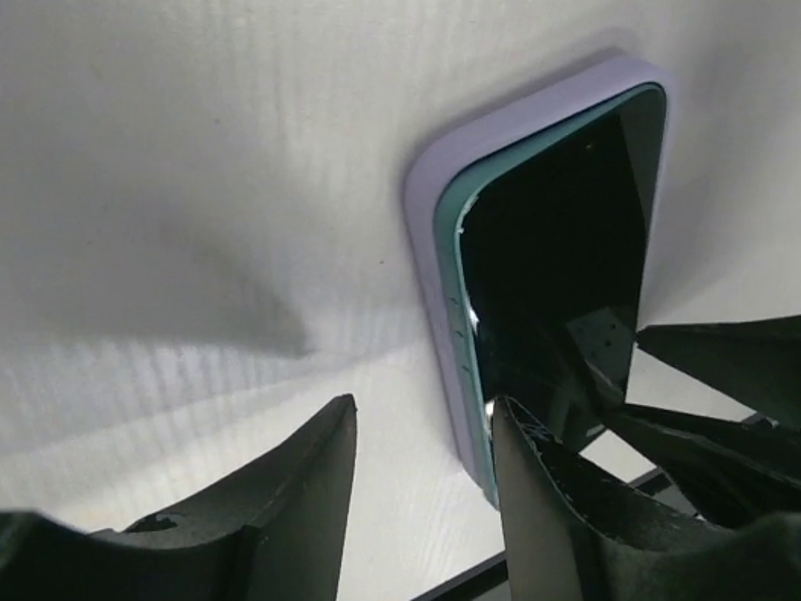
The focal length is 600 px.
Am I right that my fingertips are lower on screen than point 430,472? no
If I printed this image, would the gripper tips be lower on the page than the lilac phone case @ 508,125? yes
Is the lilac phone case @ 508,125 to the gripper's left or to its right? right
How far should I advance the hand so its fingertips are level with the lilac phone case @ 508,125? around 38 mm
